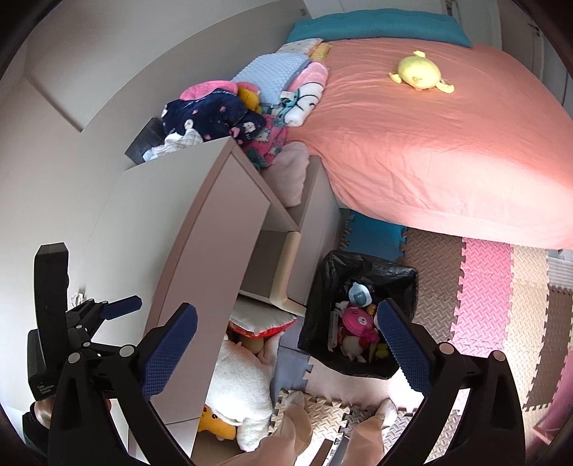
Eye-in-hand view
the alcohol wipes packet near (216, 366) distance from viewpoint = no alcohol wipes packet in this image
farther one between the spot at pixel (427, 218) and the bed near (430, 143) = the spot at pixel (427, 218)
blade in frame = NO
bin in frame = YES
